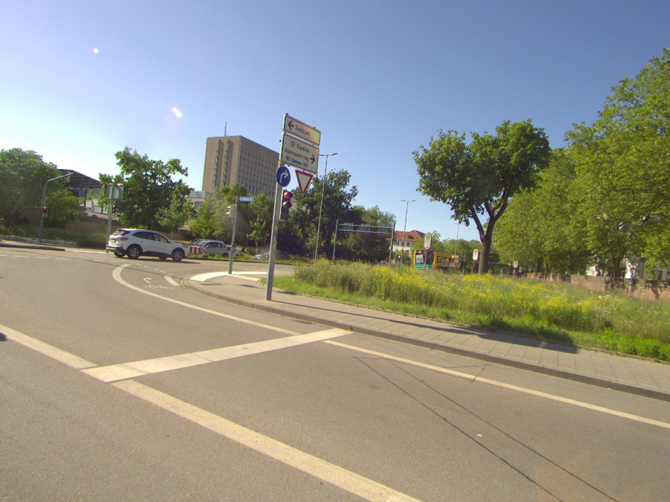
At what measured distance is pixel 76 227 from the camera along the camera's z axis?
54.5 m

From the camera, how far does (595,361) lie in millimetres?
8805

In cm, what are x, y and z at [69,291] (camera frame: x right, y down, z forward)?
(-654, 96, 986)

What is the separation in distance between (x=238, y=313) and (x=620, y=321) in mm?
9947

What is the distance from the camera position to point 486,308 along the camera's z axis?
1280cm

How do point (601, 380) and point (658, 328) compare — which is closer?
point (601, 380)

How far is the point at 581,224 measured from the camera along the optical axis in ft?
121

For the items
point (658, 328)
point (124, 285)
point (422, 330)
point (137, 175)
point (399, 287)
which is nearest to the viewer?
point (422, 330)

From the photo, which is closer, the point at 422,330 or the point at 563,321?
the point at 422,330

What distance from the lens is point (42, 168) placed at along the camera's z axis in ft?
125

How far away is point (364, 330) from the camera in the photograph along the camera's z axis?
951 centimetres

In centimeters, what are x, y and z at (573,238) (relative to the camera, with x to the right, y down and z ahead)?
(2182, -110, 3914)

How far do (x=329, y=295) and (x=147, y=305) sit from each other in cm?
600

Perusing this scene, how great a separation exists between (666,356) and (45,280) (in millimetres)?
15380

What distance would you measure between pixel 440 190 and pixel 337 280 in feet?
46.0

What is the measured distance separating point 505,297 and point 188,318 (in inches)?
431

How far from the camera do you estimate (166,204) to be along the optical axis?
49.9 meters

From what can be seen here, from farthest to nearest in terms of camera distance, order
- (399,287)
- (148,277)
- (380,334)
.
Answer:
(148,277) → (399,287) → (380,334)

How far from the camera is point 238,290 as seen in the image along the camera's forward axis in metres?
13.8

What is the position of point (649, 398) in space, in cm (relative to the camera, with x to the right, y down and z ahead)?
(512, 233, 693)

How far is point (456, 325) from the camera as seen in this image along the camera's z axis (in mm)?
11392

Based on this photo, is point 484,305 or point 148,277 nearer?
point 484,305

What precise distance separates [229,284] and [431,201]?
17780 mm
